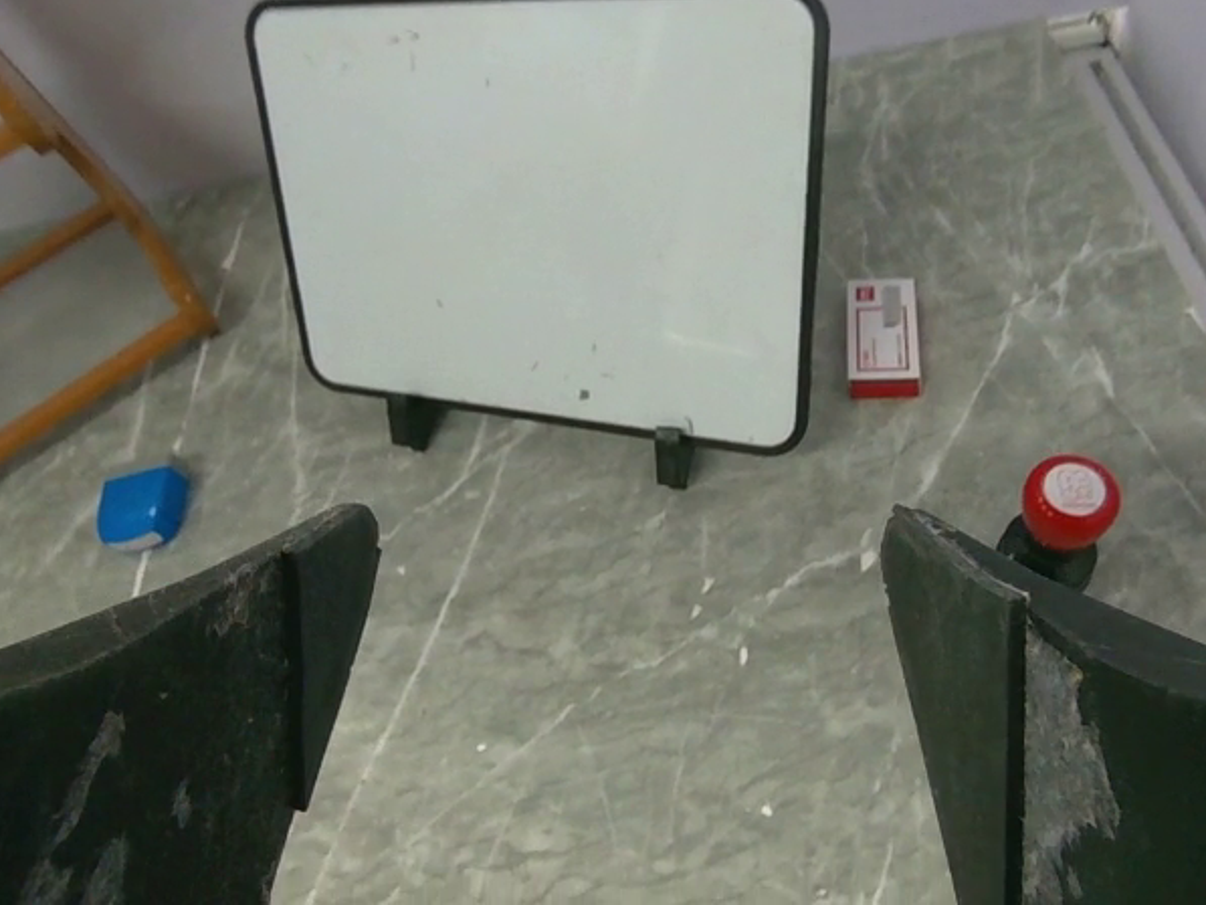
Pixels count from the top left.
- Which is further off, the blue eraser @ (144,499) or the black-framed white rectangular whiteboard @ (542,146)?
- The blue eraser.
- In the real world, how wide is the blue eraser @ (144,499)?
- 48 mm.
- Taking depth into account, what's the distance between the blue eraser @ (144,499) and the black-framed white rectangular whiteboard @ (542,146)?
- 311 mm.
